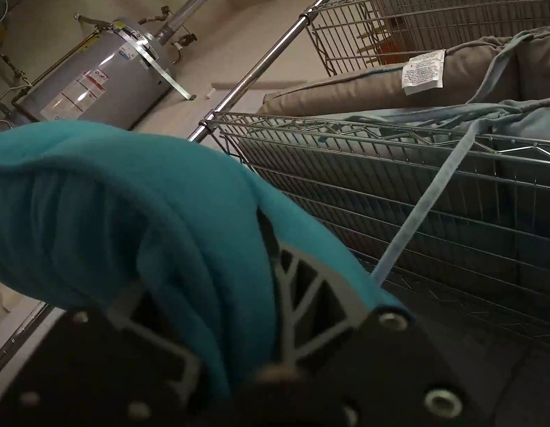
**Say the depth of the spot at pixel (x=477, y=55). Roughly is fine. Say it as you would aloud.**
forty-one centimetres

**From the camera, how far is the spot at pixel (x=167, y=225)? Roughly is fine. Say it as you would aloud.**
nine centimetres

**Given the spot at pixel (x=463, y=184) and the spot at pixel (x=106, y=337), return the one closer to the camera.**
the spot at pixel (x=106, y=337)

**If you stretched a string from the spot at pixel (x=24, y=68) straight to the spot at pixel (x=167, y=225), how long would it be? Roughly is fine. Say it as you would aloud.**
two hundred sixty-nine centimetres

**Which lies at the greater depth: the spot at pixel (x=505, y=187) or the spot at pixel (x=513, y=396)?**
the spot at pixel (x=513, y=396)

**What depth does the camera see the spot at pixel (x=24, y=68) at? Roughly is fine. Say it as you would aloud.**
one hundred ninety-three centimetres

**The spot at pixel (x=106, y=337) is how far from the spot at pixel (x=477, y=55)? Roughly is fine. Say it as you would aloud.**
fifty-one centimetres

